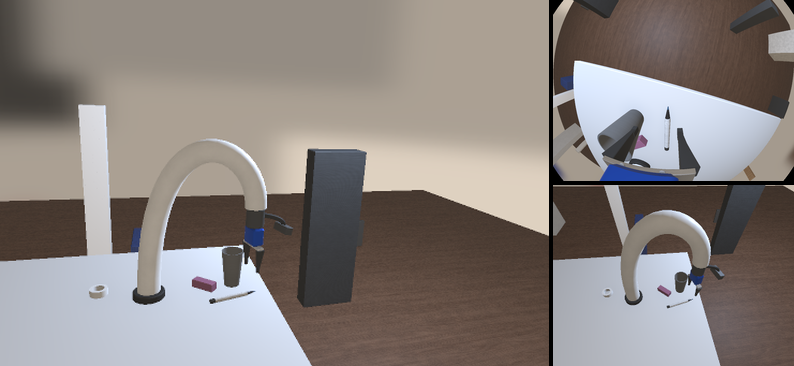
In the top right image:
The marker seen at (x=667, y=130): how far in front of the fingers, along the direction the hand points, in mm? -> 67 millimetres
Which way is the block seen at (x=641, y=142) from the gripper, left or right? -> left
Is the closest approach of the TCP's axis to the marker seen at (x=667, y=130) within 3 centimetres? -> nope
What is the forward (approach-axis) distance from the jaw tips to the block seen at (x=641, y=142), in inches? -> 2.2 inches
